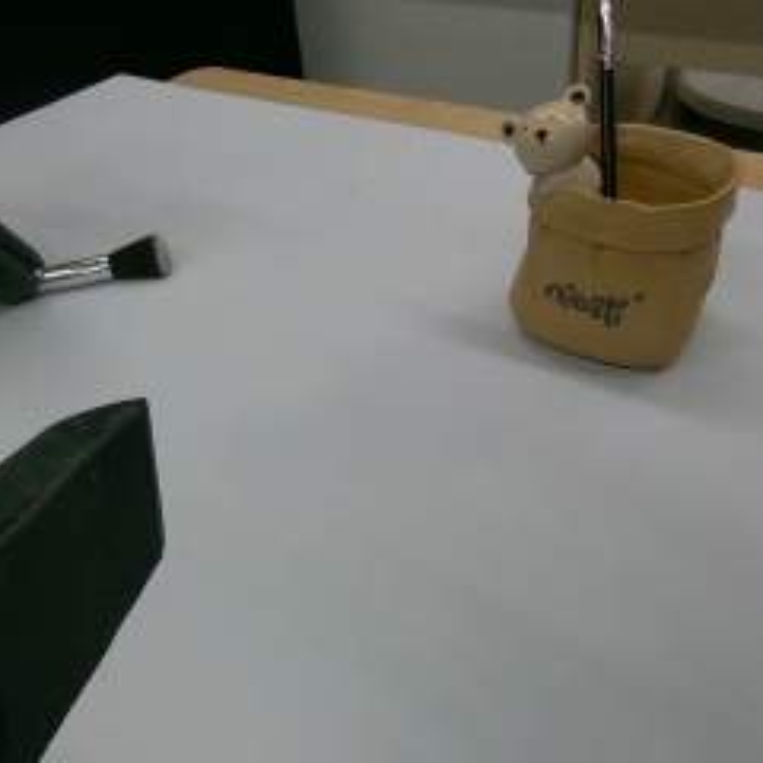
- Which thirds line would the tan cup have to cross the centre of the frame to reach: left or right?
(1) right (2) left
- (2)
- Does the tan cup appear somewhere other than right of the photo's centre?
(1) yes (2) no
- (2)
